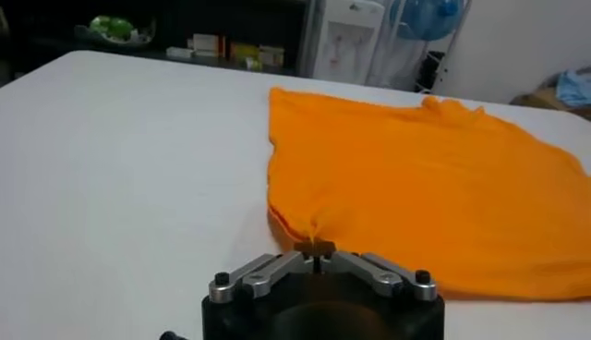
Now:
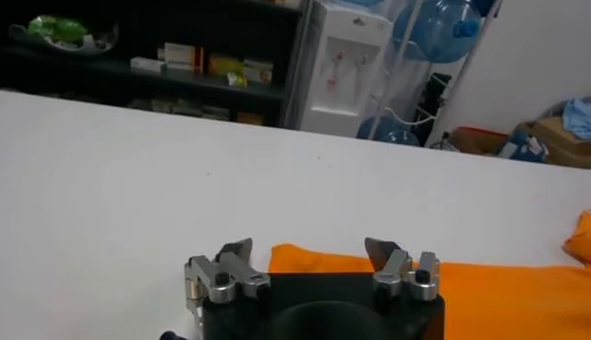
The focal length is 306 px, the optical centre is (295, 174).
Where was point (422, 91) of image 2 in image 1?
[419, 68]
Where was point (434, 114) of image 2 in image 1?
[429, 87]
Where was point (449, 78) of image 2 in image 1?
[442, 54]
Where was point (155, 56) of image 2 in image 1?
[186, 46]
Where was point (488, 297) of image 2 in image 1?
[378, 140]
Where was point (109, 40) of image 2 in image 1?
[149, 33]
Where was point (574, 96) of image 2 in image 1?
[567, 68]
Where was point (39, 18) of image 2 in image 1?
[97, 18]
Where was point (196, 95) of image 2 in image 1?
hidden
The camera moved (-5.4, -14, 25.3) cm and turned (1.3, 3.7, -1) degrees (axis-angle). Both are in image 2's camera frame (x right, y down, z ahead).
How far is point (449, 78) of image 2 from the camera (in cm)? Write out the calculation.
In image 1: (442, 54)
Lens distortion: small
Corrected for the turn = (442, 54) rotated by (-1.3, -3.7, 1) degrees = (419, 67)
Disparity in x = 419 - 449 = -30 px
Pixels from centre = 419 - 295 = 124 px
Depth = (focal length * move right - pixels from centre * move ahead) / disparity = (306 * (-5.4) - 124 * 25.3) / (-30) = (-1652.4 - 3137.2) / (-30) = -4789.6 / (-30) = 159.7 cm
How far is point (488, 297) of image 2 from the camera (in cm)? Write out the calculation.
In image 1: (378, 140)
Lens distortion: small
Corrected for the turn = (378, 140) rotated by (-1.3, -3.7, 1) degrees = (357, 149)
Disparity in y = 149 - 297 = -148 px
Pixels from centre = 149 - 174 = -25 px
Depth = (focal length * move down - pixels from centre * move ahead) / disparity = (306 * (-14) - (-25) * 25.3) / (-148) = (-4284 - (-632.5)) / (-148) = -3651.5 / (-148) = 24.7 cm
